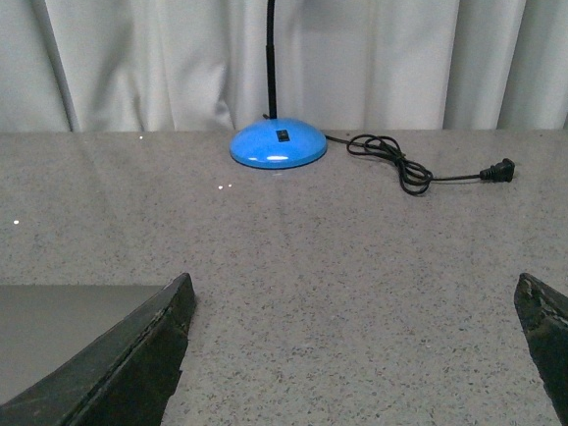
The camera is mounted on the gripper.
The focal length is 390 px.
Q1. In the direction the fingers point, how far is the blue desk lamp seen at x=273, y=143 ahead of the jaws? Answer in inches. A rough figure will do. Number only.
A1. 17

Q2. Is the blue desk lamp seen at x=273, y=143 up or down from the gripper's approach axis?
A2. down

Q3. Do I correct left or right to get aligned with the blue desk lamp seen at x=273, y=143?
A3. left

